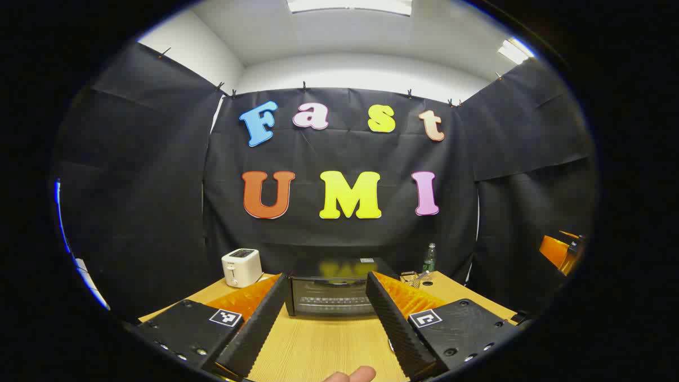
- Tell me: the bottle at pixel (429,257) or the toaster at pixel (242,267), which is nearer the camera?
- Looking at the bottle at pixel (429,257) and the toaster at pixel (242,267), the camera sits closer to the toaster.
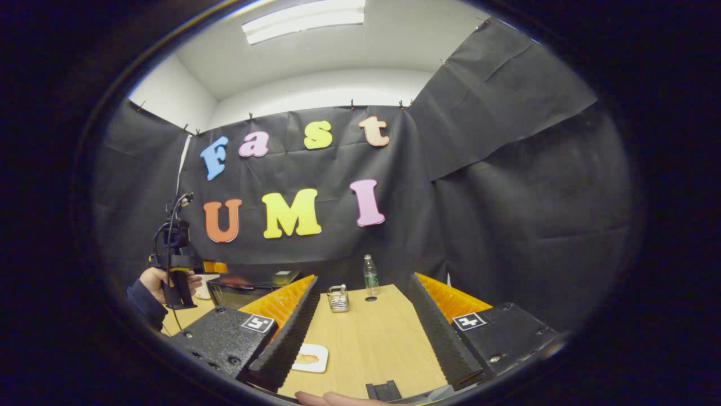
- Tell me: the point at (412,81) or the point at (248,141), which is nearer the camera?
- Looking at the point at (412,81) and the point at (248,141), the camera sits closer to the point at (248,141).
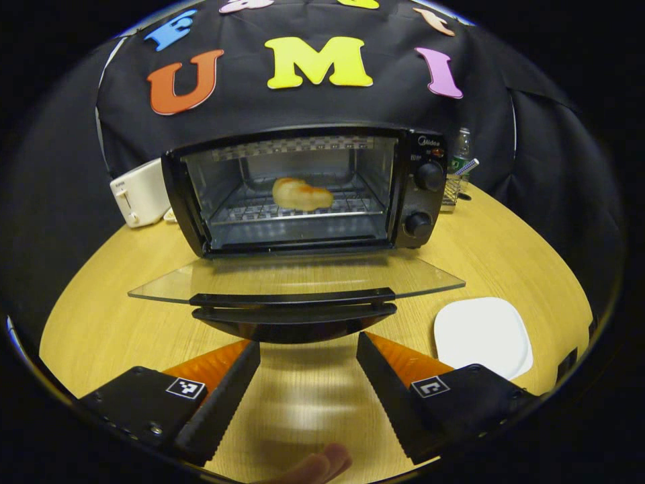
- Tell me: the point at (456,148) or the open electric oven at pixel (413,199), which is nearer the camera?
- Looking at the point at (456,148) and the open electric oven at pixel (413,199), the camera sits closer to the open electric oven at pixel (413,199).
